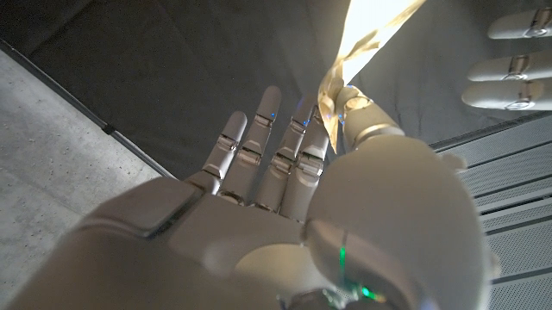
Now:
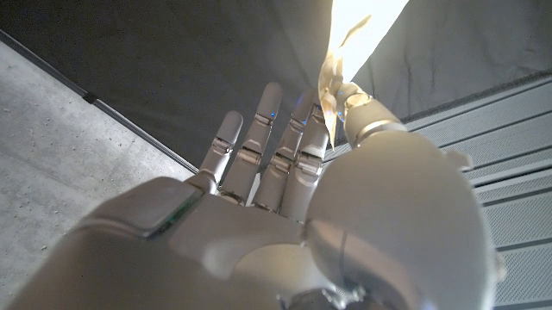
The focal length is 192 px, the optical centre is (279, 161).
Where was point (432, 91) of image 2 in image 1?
[419, 134]
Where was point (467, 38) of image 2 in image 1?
[445, 93]
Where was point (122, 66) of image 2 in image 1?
[146, 103]
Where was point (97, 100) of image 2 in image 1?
[115, 131]
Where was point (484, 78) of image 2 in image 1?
[461, 125]
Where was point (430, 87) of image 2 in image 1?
[418, 130]
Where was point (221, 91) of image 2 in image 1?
hidden
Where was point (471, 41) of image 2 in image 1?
[448, 96]
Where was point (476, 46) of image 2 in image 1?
[453, 99]
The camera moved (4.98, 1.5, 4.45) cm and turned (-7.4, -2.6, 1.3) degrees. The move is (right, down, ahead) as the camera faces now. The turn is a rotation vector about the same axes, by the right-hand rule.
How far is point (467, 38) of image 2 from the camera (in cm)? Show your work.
Match in image 1: (445, 93)
Lens distortion: small, but non-square pixels can throw off triangulation
Depth ≈ 49.4 cm
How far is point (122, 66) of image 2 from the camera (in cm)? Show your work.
Match in image 1: (146, 103)
Lens distortion: small, but non-square pixels can throw off triangulation
Depth ≈ 52.5 cm
